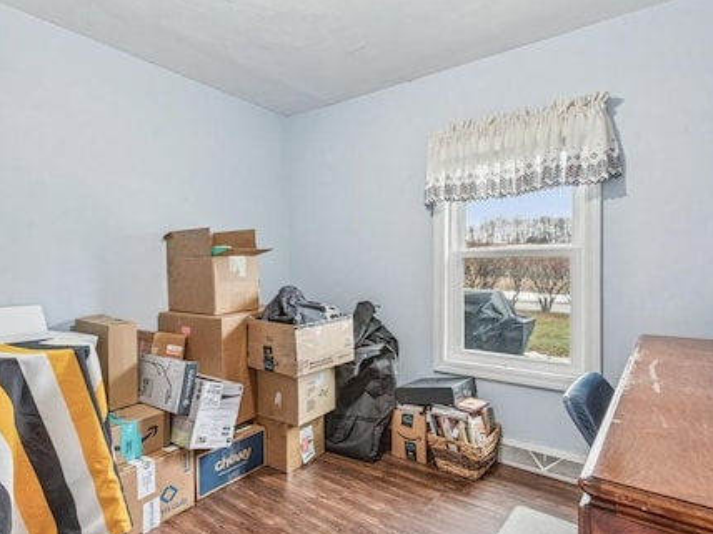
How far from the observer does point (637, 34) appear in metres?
2.35

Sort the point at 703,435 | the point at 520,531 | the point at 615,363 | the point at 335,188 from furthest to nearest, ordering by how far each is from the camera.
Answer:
1. the point at 335,188
2. the point at 615,363
3. the point at 520,531
4. the point at 703,435

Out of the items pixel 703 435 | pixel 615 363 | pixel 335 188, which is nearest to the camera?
pixel 703 435

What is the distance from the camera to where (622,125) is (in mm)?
2392

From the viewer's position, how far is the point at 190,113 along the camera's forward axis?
9.33ft

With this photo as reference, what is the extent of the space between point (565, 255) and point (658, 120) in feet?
2.56

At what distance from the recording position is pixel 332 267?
339 cm

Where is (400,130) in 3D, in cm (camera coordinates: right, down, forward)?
(29, -94, 310)

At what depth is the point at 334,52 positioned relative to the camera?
8.44 ft

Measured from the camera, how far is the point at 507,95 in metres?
2.69

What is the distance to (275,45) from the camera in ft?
8.08

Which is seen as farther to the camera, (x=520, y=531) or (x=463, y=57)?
(x=463, y=57)

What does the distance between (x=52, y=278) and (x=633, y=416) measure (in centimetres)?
245

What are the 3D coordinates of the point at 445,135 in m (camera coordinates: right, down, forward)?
(0.54, -0.83, 2.84)

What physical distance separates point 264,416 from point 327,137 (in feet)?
6.92

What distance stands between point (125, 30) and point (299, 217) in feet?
5.74

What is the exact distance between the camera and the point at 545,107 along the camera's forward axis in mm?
2560

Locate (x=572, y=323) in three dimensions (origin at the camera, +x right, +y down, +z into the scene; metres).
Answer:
(1.19, 0.32, 2.58)

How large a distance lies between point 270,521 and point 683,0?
10.3 feet

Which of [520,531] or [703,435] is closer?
[703,435]

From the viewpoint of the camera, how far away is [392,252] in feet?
10.3

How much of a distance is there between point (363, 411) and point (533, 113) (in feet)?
6.65
